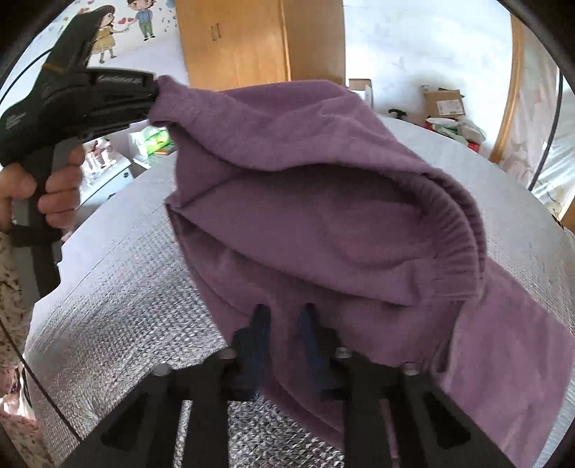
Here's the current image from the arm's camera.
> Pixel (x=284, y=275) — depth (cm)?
12.9 centimetres
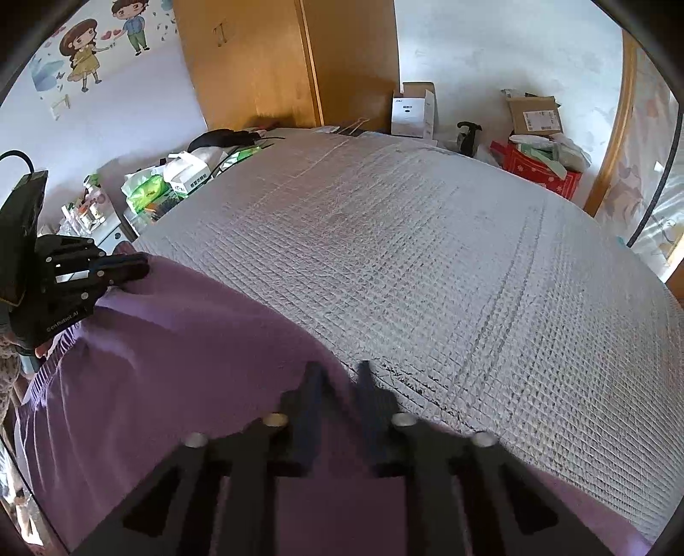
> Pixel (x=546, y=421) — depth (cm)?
9.4 centimetres
